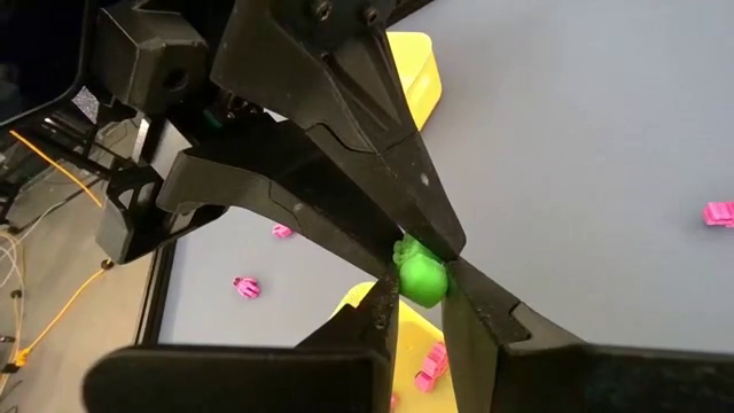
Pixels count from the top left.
Query: what is distance between the spot at <228, 168> and the pink trinket at <246, 286>
Report lengths in m.
Result: 0.298 meters
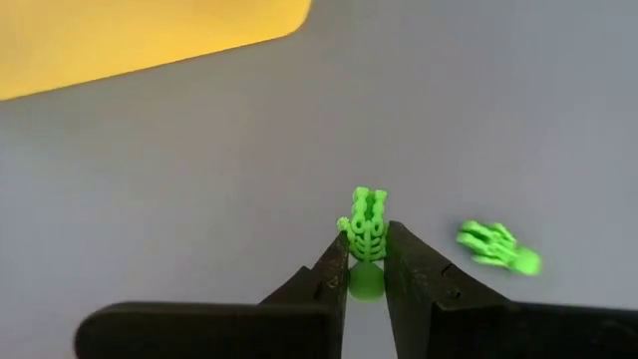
Query: what is distance between the tiny bright-green plastic skeleton trinket at <366, 228> and the blue-grey worktop at <199, 171>
Report lengths in m.
Result: 0.084 meters
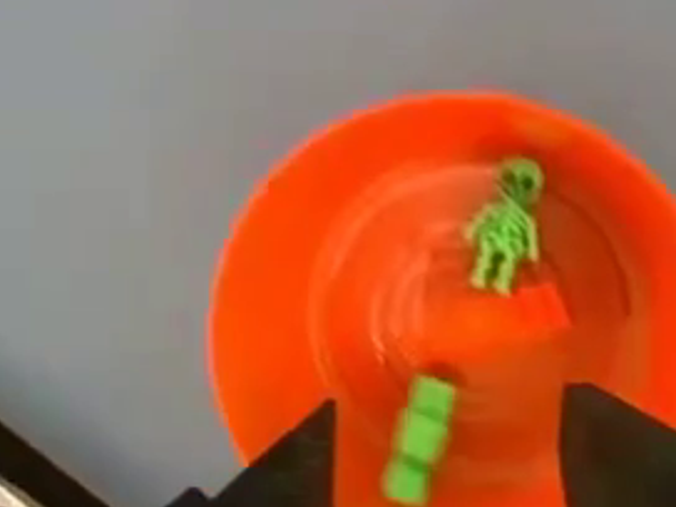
Query: what is distance between the spot at <6, 393> and the red-orange bowl at <277, 304>
Report lengths in m.
Result: 0.114 meters
